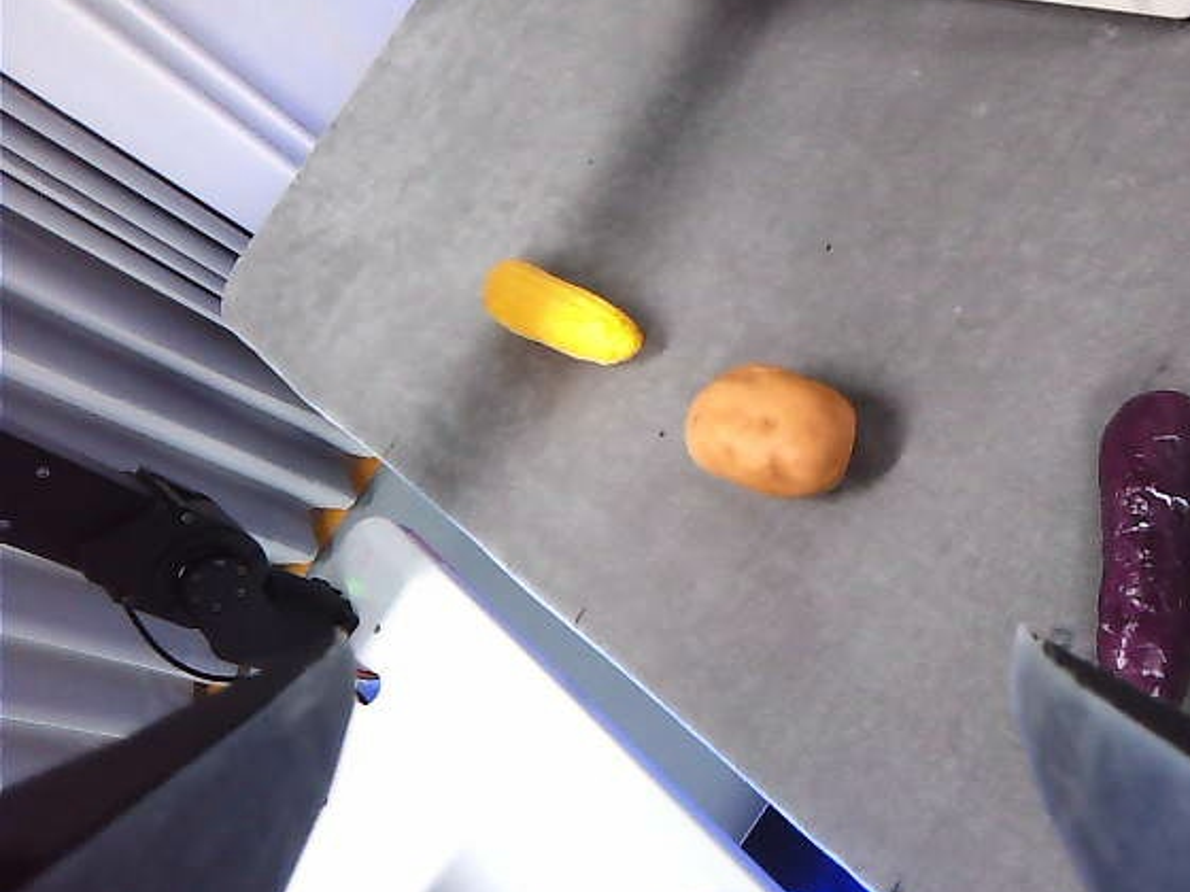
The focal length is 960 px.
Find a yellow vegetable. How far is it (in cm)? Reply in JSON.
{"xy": [536, 304], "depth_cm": 58.6}
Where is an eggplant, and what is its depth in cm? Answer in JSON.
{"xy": [1159, 444], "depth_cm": 37.3}
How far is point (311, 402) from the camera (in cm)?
73.5
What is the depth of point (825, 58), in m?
0.589
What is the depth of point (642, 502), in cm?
54.1
